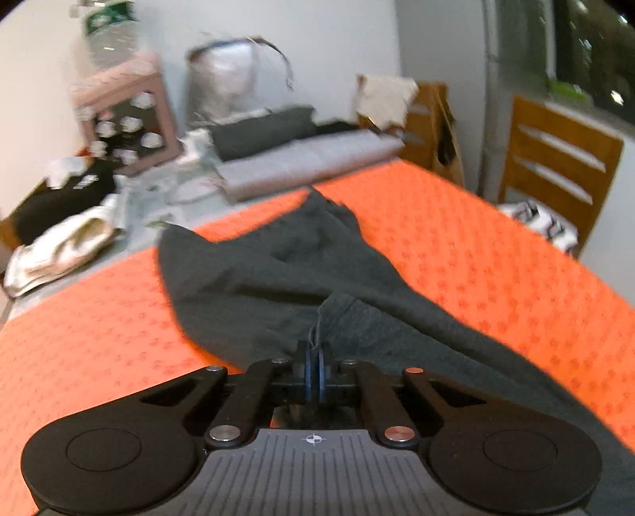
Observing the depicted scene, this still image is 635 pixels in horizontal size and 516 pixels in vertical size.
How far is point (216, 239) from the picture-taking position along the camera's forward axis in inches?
14.63

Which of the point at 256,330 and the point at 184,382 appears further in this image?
the point at 256,330

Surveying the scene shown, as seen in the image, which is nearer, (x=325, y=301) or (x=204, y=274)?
(x=325, y=301)

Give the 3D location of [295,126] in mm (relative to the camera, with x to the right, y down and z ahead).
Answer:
(-35, -283, 514)

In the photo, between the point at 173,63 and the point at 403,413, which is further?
the point at 173,63

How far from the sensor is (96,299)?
311 mm

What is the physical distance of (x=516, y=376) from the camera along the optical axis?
6.24 inches

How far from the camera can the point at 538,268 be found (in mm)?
261

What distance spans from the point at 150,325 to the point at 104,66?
33.03 inches

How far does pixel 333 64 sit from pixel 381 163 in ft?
2.650

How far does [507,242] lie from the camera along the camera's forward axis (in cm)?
30.0

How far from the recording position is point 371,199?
1.314 ft

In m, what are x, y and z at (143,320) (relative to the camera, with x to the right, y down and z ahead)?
(-0.179, 0.047, 0.273)

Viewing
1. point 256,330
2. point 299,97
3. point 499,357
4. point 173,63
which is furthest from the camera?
point 299,97

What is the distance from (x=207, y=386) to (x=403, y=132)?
1.131 meters

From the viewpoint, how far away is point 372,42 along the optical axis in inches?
38.27

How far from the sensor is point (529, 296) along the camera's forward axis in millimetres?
235

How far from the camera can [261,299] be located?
0.801 feet

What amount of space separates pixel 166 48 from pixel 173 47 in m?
0.022

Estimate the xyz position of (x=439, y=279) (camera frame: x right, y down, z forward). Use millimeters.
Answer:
(121, 4, 269)

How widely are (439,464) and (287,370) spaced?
0.071 meters

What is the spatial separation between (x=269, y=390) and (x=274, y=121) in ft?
1.792

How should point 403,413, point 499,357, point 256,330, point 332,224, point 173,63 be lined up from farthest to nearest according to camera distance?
point 173,63, point 332,224, point 256,330, point 499,357, point 403,413
